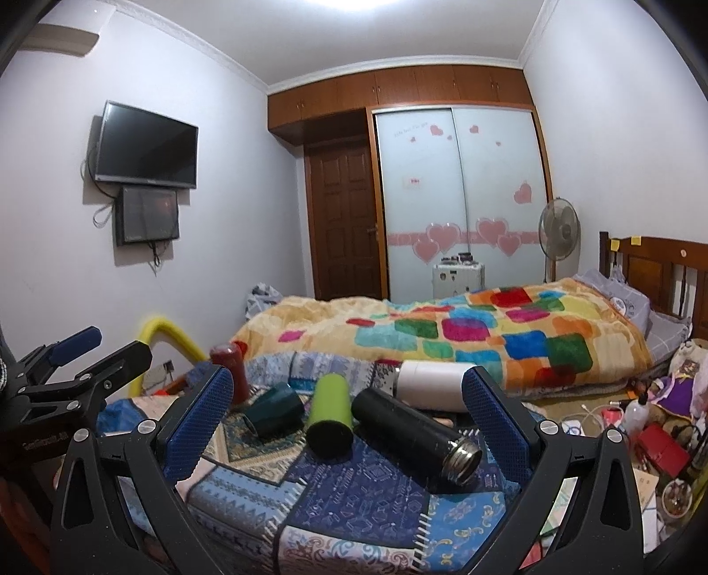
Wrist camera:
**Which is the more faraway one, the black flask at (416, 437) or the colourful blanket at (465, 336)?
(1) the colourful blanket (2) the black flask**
1

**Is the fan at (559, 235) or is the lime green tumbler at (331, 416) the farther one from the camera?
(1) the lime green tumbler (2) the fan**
2

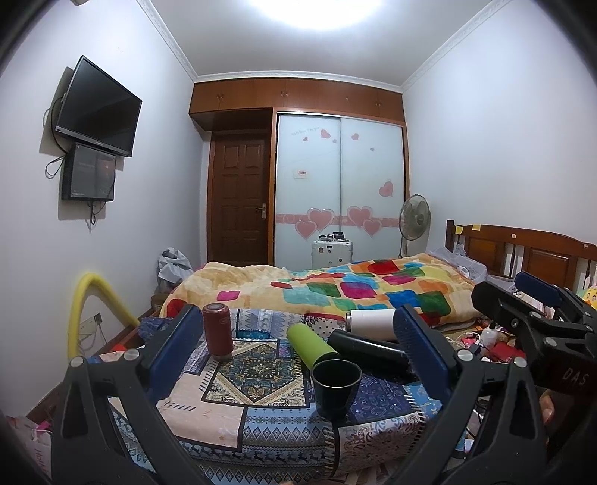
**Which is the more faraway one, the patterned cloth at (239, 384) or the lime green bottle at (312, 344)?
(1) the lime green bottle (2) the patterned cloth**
1

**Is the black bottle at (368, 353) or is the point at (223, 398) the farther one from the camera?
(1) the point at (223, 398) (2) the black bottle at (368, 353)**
2

